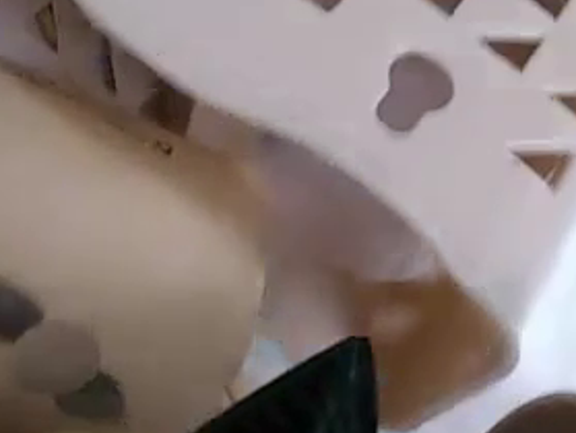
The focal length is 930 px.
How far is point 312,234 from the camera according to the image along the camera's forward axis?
0.171m

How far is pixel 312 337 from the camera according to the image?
0.194 metres

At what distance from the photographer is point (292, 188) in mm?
166

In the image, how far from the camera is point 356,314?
17.4 cm

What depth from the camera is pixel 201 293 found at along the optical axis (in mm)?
151
